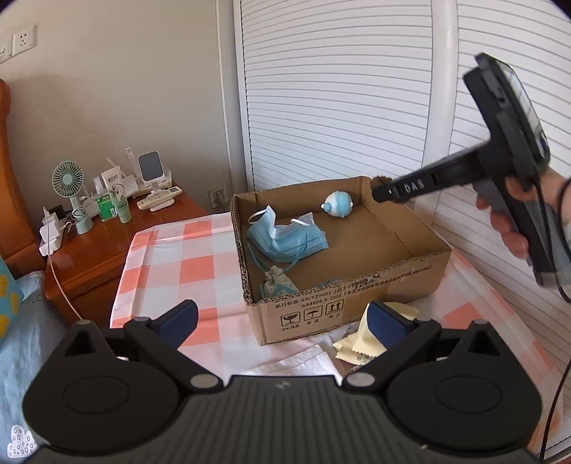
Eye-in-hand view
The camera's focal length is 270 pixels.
nearer the camera, the small teal pouch near (277,284) or the pink-and-white checked cover near (178,257): small teal pouch
3D dist the pale yellow cloth near (360,348) to pixel (481,164) (millimetres): 203
the pale yellow cloth near (360,348)/pixel (266,121) farther from lens: pixel (266,121)
depth order pixel (481,164) vs pixel (378,135) - farther: pixel (378,135)
measured depth of pixel (139,322) (millimetres): 88
